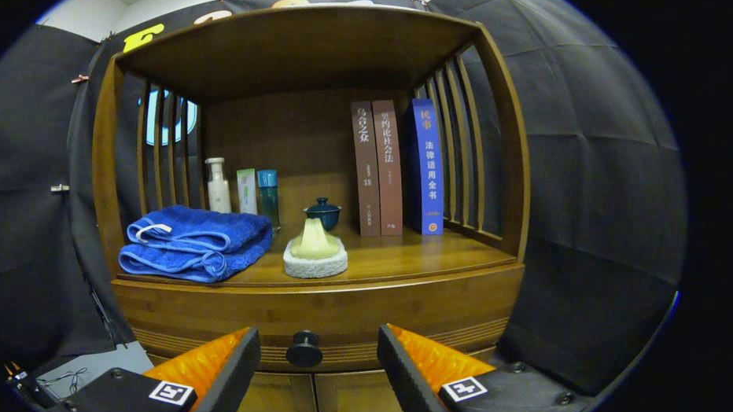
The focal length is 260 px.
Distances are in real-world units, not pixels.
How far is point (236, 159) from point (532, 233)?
0.91 m

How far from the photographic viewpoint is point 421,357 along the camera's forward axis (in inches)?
3.84

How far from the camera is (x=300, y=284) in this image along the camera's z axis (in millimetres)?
244

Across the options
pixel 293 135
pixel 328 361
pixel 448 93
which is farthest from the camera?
pixel 293 135

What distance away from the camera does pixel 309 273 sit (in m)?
0.25

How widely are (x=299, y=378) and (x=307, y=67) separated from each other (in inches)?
22.92

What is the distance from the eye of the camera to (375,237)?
1.448 ft

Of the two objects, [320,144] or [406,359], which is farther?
[320,144]

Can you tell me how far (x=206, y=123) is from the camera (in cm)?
52.0

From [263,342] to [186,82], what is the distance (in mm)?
534

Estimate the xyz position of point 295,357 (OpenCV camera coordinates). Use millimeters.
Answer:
(-60, 160, 192)

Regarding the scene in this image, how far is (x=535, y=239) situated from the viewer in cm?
71.4

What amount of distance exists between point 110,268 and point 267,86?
0.51 m

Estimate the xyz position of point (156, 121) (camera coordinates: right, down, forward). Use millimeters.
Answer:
(-358, -188, 322)

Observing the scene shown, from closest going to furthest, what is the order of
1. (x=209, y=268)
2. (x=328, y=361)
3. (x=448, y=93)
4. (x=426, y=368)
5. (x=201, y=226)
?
(x=426, y=368) → (x=209, y=268) → (x=328, y=361) → (x=201, y=226) → (x=448, y=93)

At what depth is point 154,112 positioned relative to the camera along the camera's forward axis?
33.0 cm

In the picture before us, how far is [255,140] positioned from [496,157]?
2.595 ft

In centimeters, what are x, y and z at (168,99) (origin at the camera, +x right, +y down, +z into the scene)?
(-39.0, -27.2, 37.3)

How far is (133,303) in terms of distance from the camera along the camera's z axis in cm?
20.0

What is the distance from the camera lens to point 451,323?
0.26m

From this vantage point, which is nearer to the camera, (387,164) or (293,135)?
(387,164)

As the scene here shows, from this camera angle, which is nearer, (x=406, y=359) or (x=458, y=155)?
(x=406, y=359)

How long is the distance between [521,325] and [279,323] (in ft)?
2.93
